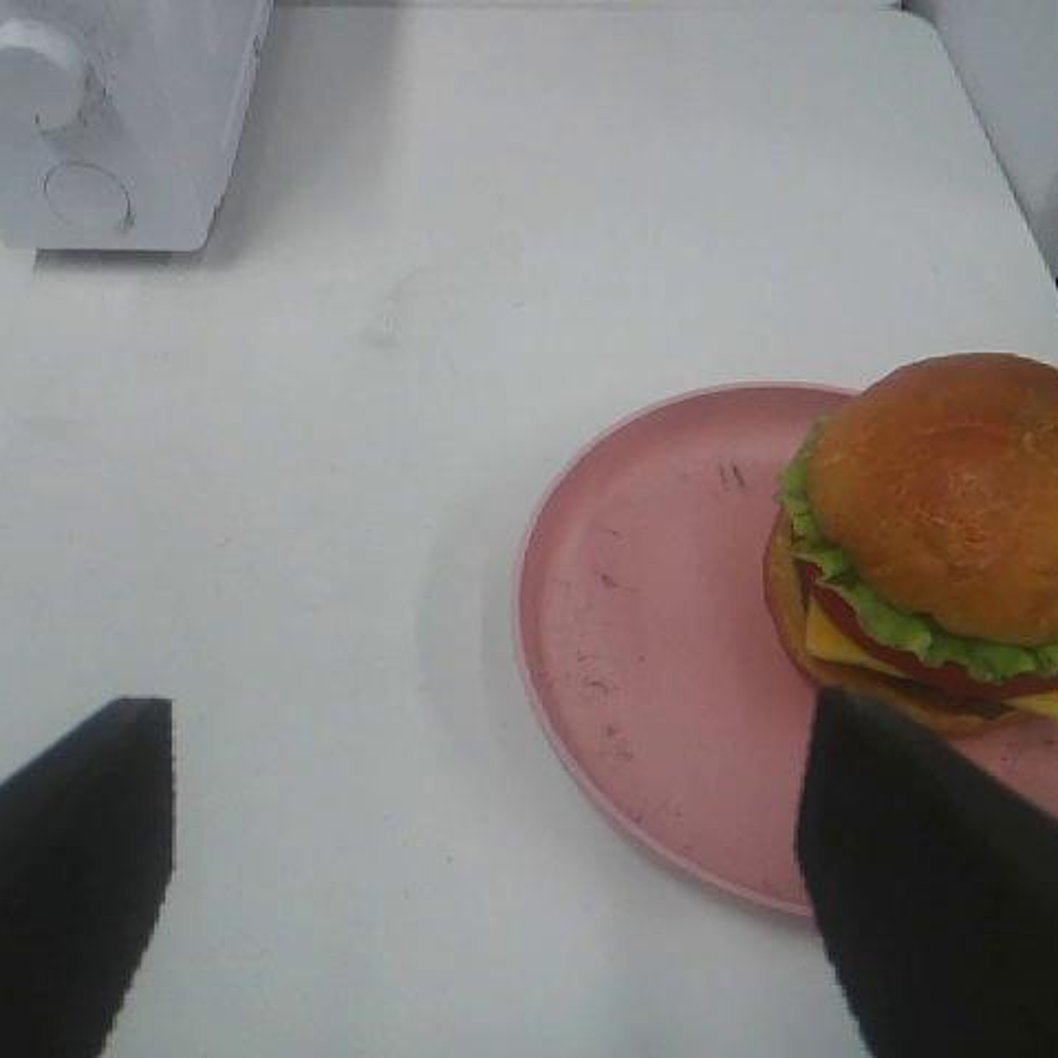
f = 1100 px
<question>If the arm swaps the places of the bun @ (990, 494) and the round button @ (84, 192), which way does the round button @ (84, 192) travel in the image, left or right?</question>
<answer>Right.</answer>
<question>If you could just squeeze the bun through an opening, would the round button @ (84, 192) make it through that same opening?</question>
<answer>Yes.</answer>
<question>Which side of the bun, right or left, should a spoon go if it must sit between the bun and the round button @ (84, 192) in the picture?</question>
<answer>Left.</answer>
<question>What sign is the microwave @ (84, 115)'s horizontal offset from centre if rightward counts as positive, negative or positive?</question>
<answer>Negative.</answer>
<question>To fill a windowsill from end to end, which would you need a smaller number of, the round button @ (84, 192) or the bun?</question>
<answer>The bun.</answer>
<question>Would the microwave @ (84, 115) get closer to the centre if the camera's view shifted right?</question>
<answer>No.</answer>
